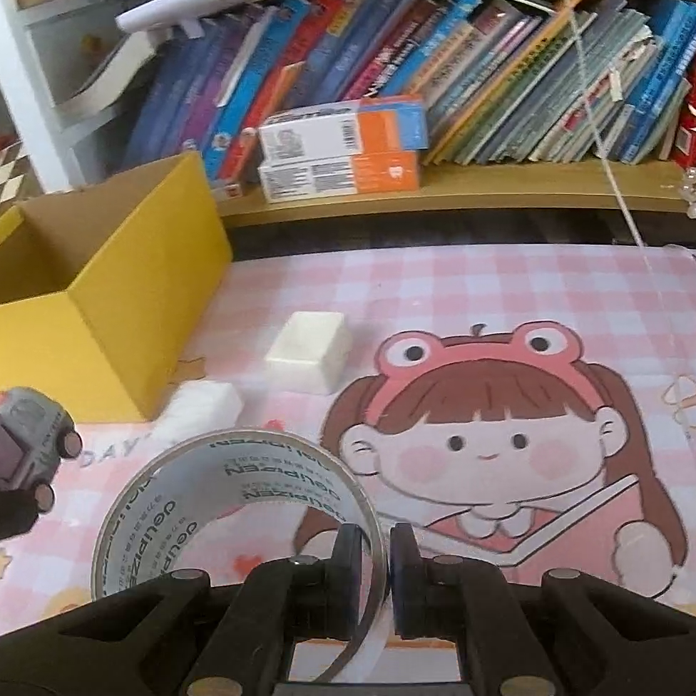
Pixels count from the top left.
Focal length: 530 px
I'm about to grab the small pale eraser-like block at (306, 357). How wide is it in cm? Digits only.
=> 5
